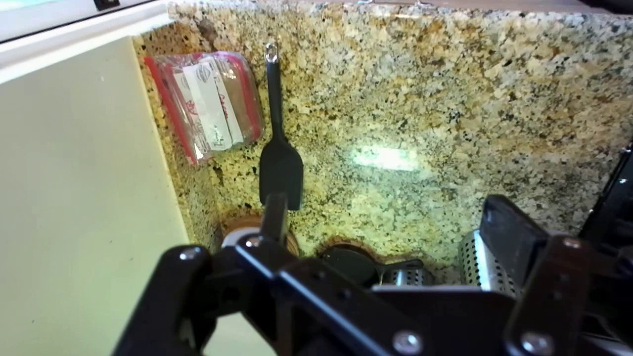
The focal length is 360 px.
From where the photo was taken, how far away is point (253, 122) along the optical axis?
674mm

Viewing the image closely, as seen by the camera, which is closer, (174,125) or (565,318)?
(565,318)

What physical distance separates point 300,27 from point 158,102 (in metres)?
0.271

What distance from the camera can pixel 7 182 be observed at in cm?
41.7

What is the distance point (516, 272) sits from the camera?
0.442 feet

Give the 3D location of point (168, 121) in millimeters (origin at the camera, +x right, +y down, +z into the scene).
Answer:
(-265, -102, 642)

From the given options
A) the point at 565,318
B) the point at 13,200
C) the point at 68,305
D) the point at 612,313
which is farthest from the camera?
the point at 68,305

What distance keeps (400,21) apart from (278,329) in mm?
542

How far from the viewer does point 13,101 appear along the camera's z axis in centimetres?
41.5

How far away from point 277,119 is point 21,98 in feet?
1.221

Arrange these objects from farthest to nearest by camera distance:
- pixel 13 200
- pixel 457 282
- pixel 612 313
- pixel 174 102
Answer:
pixel 457 282 > pixel 174 102 > pixel 13 200 > pixel 612 313

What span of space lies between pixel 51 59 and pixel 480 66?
0.596 metres

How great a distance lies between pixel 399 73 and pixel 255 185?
1.280 ft

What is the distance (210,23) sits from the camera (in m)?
0.622

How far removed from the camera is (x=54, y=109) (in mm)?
463

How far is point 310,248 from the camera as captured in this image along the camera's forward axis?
2.861 ft

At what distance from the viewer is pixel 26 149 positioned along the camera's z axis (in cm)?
43.4

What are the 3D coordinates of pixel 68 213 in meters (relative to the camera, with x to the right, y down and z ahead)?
(-0.344, 0.047, 0.500)

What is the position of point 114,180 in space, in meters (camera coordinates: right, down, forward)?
(-0.323, 0.002, 0.574)

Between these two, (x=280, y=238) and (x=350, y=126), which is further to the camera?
(x=350, y=126)

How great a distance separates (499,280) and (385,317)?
2.040 ft

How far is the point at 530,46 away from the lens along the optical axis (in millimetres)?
521
